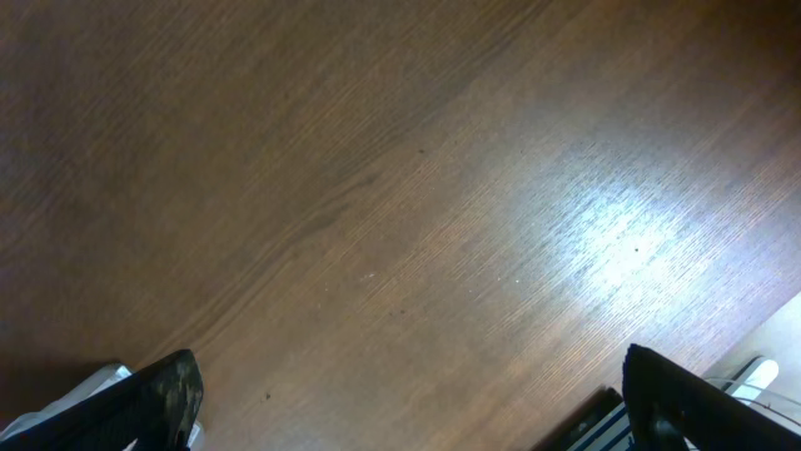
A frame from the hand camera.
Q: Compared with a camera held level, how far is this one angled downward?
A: 78°
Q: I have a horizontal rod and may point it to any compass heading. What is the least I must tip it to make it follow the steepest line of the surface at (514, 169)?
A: 0°
